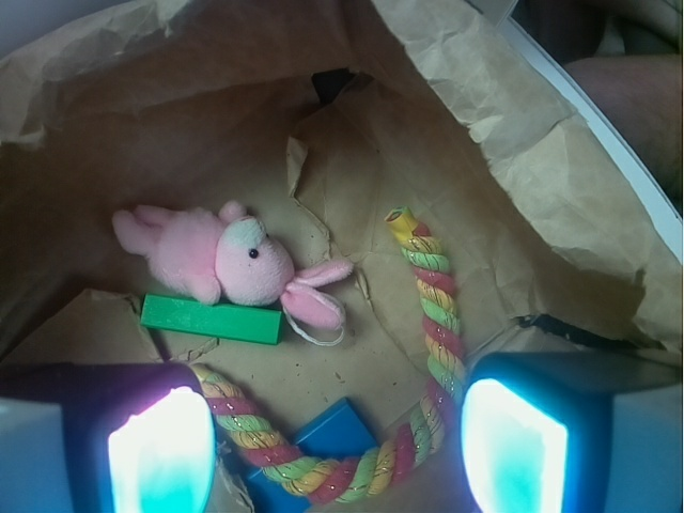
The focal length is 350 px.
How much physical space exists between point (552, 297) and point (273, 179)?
163 millimetres

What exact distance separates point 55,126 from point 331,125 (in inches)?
5.70

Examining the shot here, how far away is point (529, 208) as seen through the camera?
8.8 centimetres

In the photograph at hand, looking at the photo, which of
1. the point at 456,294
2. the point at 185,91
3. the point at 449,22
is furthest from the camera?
the point at 456,294

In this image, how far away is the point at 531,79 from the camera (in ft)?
0.268

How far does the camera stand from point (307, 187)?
0.211 m

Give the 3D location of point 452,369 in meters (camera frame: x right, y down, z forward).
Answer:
(0.065, 0.055, 0.176)

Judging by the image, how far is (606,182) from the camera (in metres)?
0.083

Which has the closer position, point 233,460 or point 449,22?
point 449,22

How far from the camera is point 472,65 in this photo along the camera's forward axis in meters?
0.079

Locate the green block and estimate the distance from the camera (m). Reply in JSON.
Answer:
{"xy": [213, 320], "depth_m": 0.174}

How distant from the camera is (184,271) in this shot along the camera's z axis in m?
0.173

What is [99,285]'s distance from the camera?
20.0 cm

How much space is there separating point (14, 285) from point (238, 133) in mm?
154

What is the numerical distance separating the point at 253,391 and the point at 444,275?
12.1 cm

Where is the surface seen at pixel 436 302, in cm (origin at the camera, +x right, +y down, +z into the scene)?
(5.9, 2.2, 18.5)

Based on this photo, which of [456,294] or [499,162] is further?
[456,294]

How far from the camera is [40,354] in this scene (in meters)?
0.190
